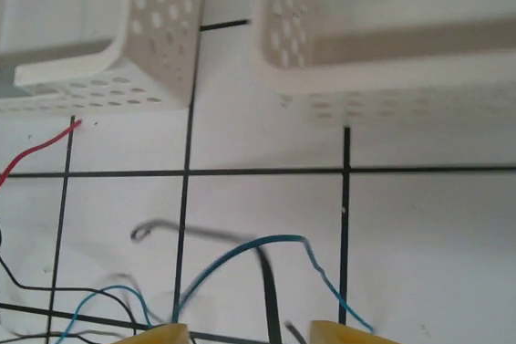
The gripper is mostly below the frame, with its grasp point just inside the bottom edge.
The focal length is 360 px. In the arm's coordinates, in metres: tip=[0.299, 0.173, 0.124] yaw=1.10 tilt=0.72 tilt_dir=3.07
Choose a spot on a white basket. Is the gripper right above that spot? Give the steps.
White basket: pixel (70, 49)
Where the gripper would land: (314, 307)
Gap right in the image ≈ -0.174 m
Gap up in the image ≈ 0.191 m
Image right, in the arm's axes = (cos(yaw), sin(yaw)) = (cos(1.10), sin(1.10)) = (0.454, 0.891)
Image up, in the arm's axes = (-sin(yaw), cos(yaw)) = (-0.891, 0.454)
Move = gap right × image right + gap up × image up = -0.174 × (0.454, 0.891) + 0.191 × (-0.891, 0.454) = (-0.249, -0.068) m
Goal = tip + move = (0.299, 0.173) + (-0.249, -0.068) = (0.050, 0.105) m
Length of the move = √((-0.249)² + (-0.068)²) = 0.258 m
Lined up (within 0.02 m)? 0.258 ≥ 0.02, so no
